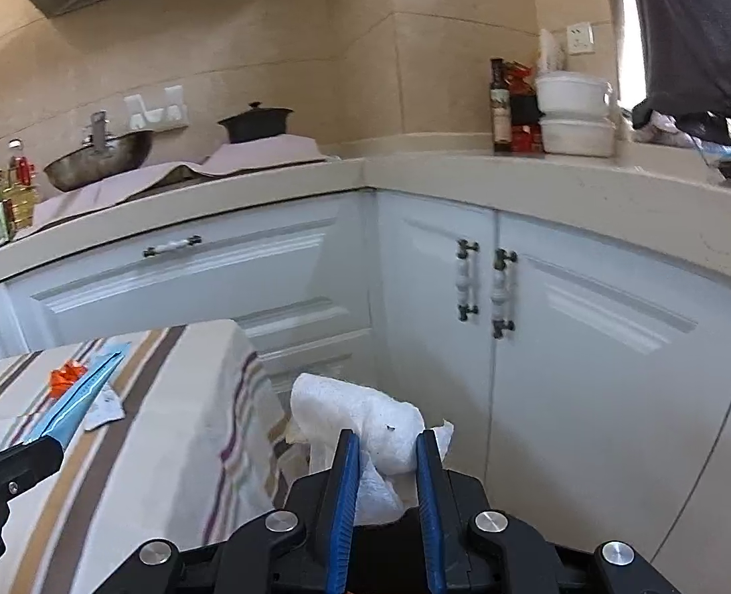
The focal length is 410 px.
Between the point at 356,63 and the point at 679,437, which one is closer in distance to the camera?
the point at 679,437

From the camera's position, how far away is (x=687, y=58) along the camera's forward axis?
1.954ft

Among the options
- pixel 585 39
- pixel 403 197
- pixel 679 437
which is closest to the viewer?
pixel 679 437

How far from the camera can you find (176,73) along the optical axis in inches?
42.05

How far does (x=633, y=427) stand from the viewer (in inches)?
13.24

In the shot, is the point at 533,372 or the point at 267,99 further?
the point at 267,99

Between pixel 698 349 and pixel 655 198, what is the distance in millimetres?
131

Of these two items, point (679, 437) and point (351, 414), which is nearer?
point (351, 414)

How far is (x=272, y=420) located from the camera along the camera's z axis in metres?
0.575

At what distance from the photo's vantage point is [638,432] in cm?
32.9

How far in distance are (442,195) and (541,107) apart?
0.486 metres

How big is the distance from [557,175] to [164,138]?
1.182 meters

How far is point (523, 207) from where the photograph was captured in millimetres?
413

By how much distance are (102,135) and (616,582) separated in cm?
94.6

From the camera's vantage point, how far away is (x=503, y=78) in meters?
0.826

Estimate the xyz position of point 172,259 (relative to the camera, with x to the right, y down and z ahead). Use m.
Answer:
(-0.373, -0.079, 0.737)

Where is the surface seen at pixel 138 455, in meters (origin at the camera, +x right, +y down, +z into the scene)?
(-0.185, 0.122, 0.279)

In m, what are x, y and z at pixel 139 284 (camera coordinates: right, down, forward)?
(-0.442, -0.033, 0.724)

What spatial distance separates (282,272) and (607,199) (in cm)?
64.7

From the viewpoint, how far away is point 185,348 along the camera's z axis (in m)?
0.467

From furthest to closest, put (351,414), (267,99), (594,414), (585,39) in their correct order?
(267,99), (585,39), (594,414), (351,414)

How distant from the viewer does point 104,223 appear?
652 mm

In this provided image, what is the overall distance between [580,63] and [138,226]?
1073 mm
